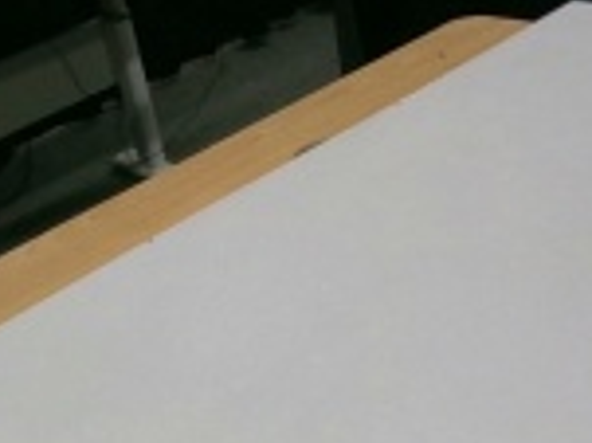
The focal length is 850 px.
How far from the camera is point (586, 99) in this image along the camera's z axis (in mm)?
531

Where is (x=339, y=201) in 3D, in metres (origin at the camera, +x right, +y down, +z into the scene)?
(0.022, -0.010, 0.469)

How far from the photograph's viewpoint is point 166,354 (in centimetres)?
36.9

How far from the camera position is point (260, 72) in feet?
8.028

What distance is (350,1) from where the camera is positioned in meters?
1.714

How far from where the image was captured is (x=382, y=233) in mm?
434

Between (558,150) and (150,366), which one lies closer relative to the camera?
(150,366)

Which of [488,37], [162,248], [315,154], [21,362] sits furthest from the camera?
[488,37]

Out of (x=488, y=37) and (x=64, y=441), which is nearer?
(x=64, y=441)

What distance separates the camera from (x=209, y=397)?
13.45 inches

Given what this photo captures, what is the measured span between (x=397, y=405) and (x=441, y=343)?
0.041 metres

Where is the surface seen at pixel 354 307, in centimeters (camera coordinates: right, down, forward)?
(2.5, 3.9, 38.3)

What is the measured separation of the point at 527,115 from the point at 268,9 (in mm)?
2220

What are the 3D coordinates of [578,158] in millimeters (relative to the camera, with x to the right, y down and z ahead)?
(147, -32, 471)

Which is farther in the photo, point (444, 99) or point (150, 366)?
point (444, 99)

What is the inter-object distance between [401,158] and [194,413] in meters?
0.224

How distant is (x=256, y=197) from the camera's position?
1.593ft

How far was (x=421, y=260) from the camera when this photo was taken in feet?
1.340

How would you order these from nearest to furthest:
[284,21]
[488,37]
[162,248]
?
[162,248]
[488,37]
[284,21]

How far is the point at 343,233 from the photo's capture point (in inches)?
17.28

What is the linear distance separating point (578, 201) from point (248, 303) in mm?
171

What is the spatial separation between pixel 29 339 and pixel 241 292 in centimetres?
10.4

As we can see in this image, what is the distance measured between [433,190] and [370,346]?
13.5 cm
